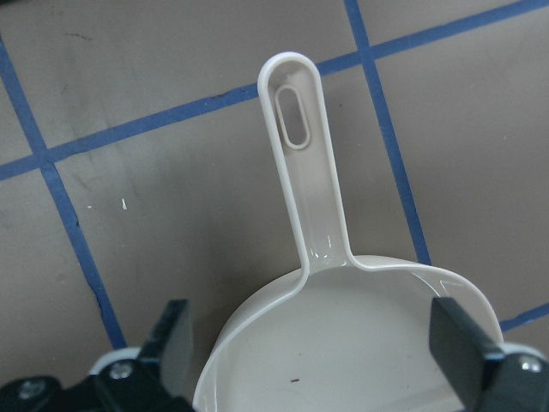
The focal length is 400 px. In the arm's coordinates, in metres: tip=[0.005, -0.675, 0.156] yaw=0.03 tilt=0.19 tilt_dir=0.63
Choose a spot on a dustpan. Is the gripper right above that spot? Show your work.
Dustpan: at (332, 336)
Spot straight below the gripper: (271, 238)
Offset right in the image: about 0.044 m
Offset up in the image: about -0.076 m
Image right, in the arm's axes = (cos(yaw), sin(yaw)) = (cos(0.03), sin(0.03)) = (1.000, 0.030)
Image up, in the arm's axes = (-sin(yaw), cos(yaw)) = (-0.030, 1.000)
Move = offset right * image right + offset up * image up = 0.044 * (1.000, 0.030) + (-0.076) * (-0.030, 1.000) = (0.046, -0.075) m
New position = tip + move = (0.005, -0.675) + (0.046, -0.075) = (0.051, -0.750) m
Distance to move = sqrt(0.046^2 + (-0.075)^2) = 0.088 m
Lined up (within 0.02 m)? 0.088 >= 0.02, so no
